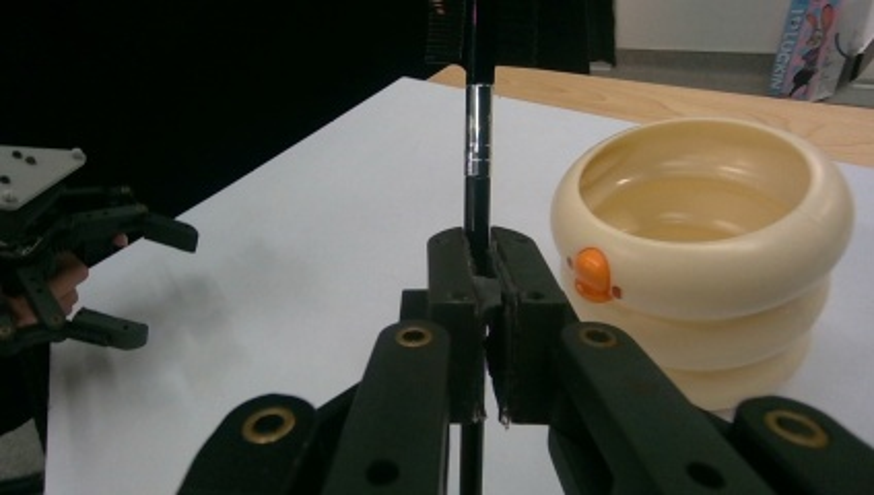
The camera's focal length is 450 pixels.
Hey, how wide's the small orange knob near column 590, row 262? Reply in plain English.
Looks like 12 millimeters.
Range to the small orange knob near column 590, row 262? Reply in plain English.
That's 163 millimeters.
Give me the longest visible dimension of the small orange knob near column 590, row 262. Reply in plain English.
It's about 21 millimeters long.
